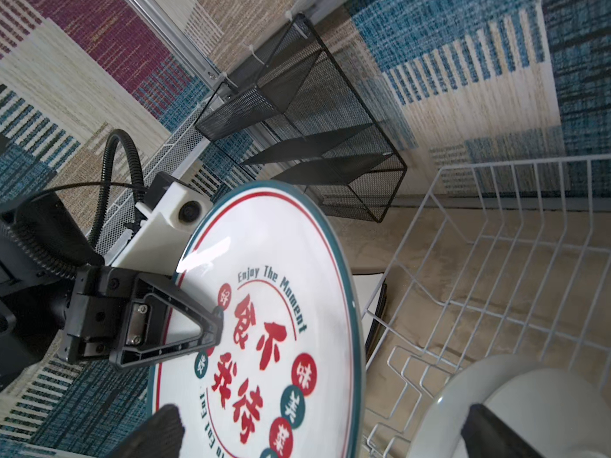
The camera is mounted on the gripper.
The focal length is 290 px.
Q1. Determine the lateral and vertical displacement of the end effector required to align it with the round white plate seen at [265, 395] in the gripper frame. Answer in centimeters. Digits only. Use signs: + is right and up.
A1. [-3.0, -4.7]

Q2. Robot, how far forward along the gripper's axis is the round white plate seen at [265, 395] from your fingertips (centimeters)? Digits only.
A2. 4.9

